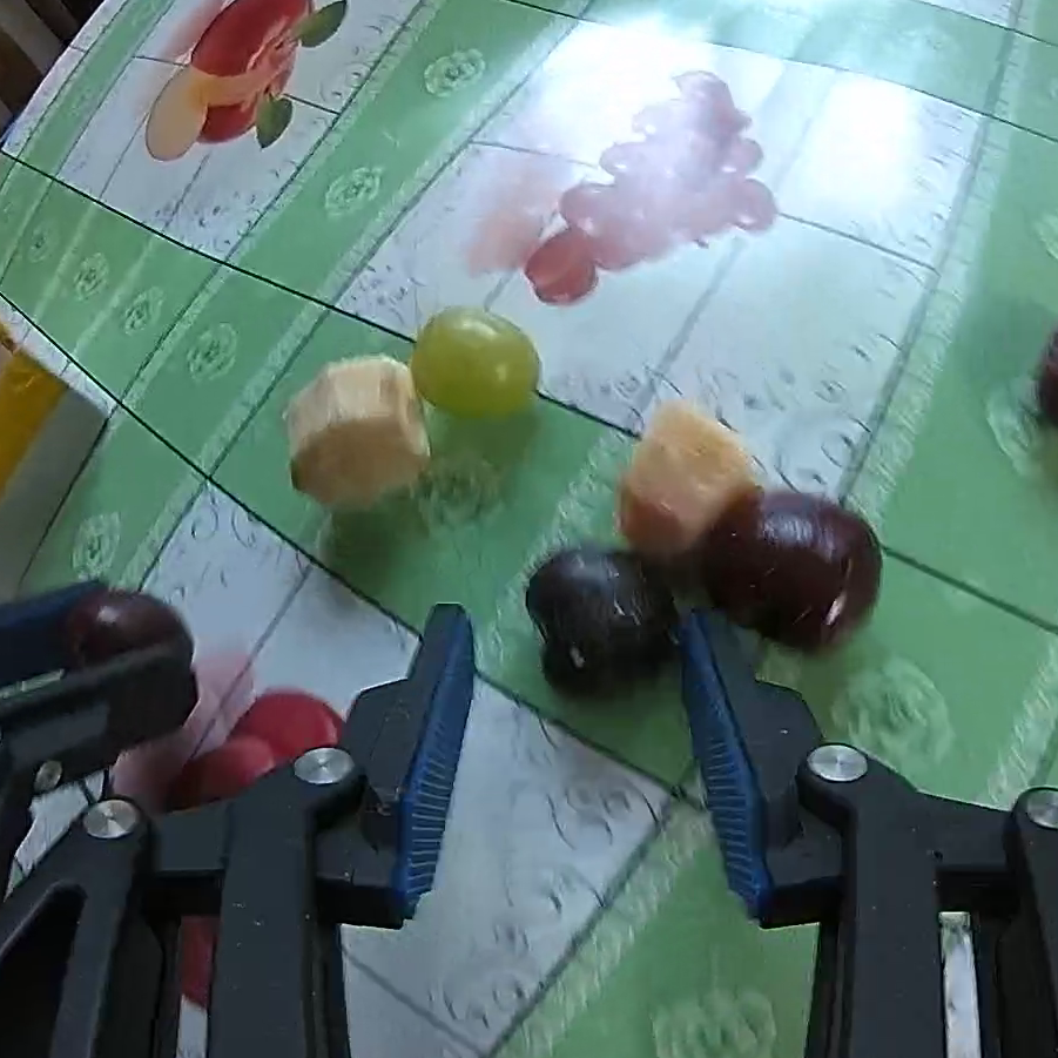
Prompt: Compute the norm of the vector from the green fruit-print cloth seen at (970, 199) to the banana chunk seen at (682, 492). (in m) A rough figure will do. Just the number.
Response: 0.12

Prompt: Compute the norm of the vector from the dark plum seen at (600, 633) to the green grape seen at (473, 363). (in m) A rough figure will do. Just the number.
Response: 0.06

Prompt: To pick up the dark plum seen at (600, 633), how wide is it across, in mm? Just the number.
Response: 24

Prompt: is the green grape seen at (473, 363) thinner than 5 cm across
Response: Yes

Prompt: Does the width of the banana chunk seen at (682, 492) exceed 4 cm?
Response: No

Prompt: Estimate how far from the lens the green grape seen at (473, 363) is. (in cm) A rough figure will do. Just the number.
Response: 15

